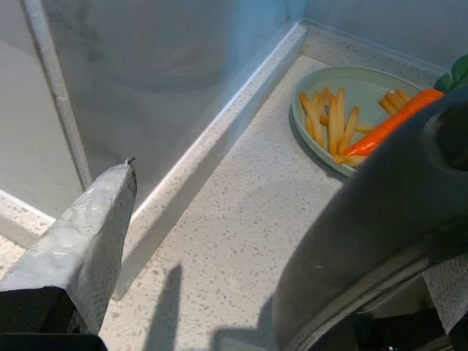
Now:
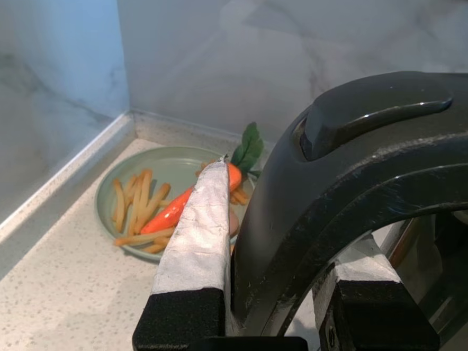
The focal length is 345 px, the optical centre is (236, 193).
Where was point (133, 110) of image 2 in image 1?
[307, 21]
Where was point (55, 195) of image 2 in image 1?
[252, 99]
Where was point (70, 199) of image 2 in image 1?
[256, 108]
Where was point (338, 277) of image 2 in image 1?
on the gripper
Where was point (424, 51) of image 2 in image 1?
out of view
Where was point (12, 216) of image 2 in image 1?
[221, 114]
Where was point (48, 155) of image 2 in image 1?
[252, 51]
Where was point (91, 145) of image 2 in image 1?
[276, 52]
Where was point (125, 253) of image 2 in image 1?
[327, 174]
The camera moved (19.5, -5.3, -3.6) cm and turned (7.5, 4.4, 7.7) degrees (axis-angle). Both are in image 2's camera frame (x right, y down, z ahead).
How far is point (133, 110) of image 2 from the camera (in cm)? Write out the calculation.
Match in image 1: (307, 21)
Lens distortion: small
Corrected for the turn = (307, 21) rotated by (-7.5, -4.4, -7.7) degrees = (258, 70)
Shift in x = 258 - 133 = 125 px
Pixels from centre = 258 - 236 = 22 px
Depth = (focal length * move right - pixels from centre * move ahead) / shift = (345 * 19.5 - 22 * (-3.6)) / 125 = (6727.5 - (-79.2)) / 125 = 6806.7 / 125 = 54.5 cm
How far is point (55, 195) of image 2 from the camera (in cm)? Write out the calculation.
Match in image 1: (252, 99)
Lens distortion: small
Corrected for the turn = (252, 99) rotated by (-7.5, -4.4, -7.7) degrees = (216, 146)
Shift in x = 216 - 55 = 161 px
Pixels from centre = 216 - 236 = -20 px
Depth = (focal length * move right - pixels from centre * move ahead) / shift = (345 * 19.5 - (-20) * (-3.6)) / 161 = (6727.5 - 72) / 161 = 6655.5 / 161 = 41.3 cm
